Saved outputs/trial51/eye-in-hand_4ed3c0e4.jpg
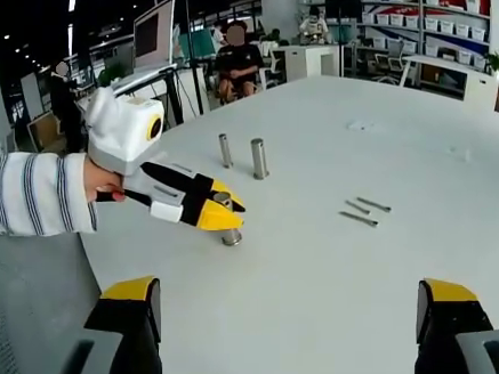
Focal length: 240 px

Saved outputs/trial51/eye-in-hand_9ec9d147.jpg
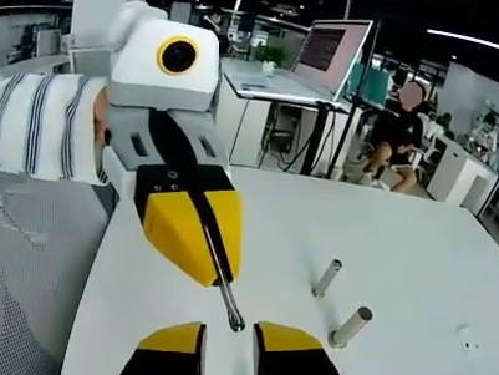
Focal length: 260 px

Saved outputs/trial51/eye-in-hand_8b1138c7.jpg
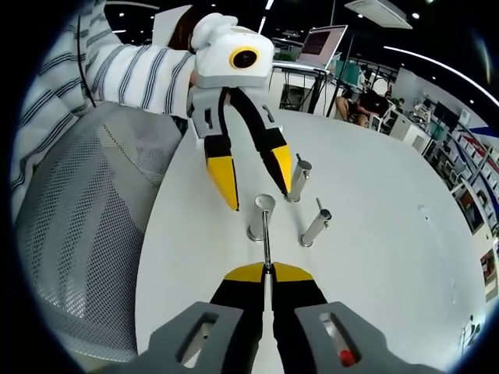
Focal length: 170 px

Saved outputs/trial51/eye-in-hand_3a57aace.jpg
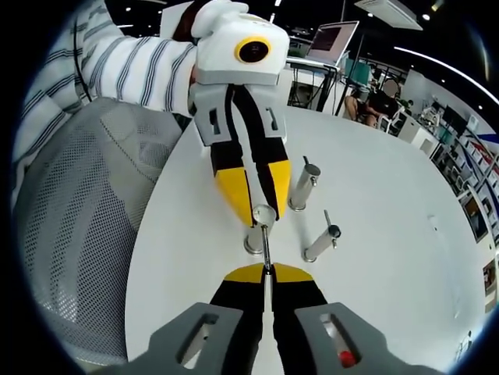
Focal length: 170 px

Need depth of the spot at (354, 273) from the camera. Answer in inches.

6

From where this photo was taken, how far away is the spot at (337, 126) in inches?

17

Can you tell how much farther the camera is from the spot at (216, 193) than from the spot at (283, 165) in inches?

3

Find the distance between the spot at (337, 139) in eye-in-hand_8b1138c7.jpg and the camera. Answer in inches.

17

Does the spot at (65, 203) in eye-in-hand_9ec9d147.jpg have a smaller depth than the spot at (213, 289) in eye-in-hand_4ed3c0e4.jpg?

No

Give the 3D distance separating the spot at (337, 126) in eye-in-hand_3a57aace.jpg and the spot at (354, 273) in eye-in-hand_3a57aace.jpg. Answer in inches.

17

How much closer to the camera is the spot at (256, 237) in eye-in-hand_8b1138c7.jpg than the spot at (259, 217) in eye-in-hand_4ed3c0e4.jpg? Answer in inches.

5

